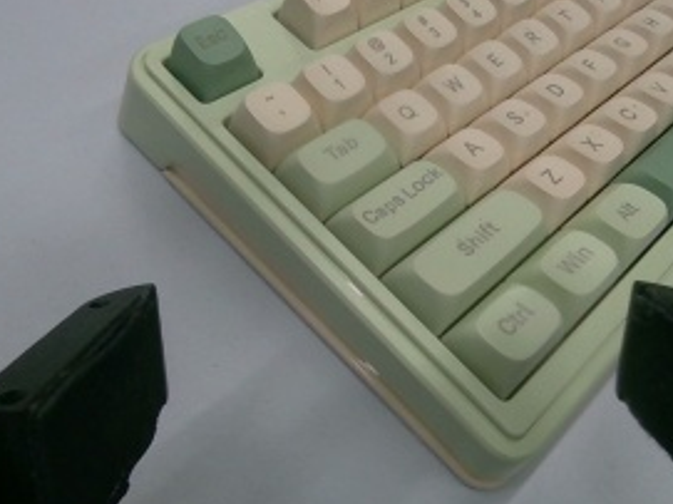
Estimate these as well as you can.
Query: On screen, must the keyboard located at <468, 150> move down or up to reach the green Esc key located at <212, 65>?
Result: up
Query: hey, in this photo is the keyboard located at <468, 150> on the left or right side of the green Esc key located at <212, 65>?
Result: right
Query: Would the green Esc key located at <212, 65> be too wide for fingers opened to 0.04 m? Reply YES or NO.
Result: NO.
